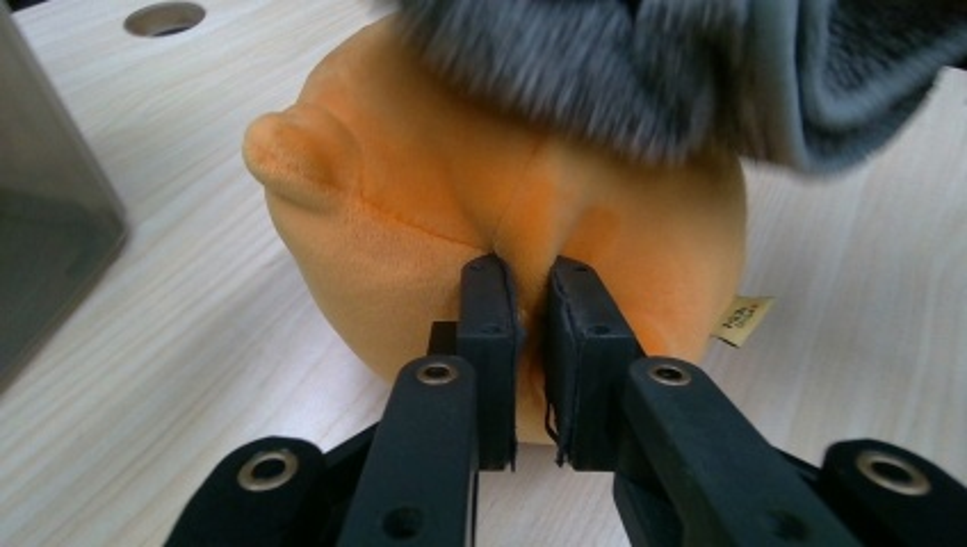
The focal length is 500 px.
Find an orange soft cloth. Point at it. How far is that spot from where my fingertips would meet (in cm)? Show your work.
Where the fingertips would meet: at (525, 306), depth ≈ 11.4 cm
Orange soft cloth: at (418, 183), depth ≈ 12.1 cm
Ahead = object depth - fingertip depth = 12.1 - 11.4 = 0.7 cm
Right of the fingertips ≈ -2.5 cm
Down from the fingertips ≈ -3.0 cm
Straight-line distance = √(ahead² + right² + down²) = √(0.7² + (-2.5)² + (-3.0)²) = 4.0 cm
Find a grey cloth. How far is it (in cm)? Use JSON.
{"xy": [790, 80], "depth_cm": 8.8}
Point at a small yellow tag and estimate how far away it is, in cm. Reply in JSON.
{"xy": [744, 315], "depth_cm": 19.0}
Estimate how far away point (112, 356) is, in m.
0.17
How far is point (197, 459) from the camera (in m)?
0.15
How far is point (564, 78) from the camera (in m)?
0.09
